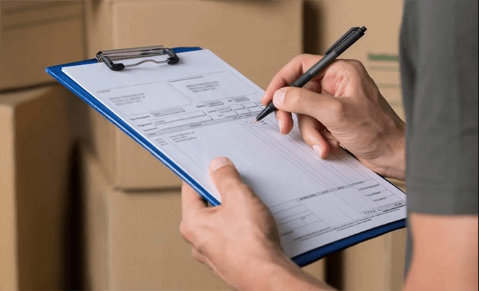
The width of the pen clip at (342, 39) is 4 mm.
The larger object between the pen clip at (342, 39) and the white paper form turns out to be the white paper form.
Physically, the black pen at (320, 64) is about 134 mm in length.
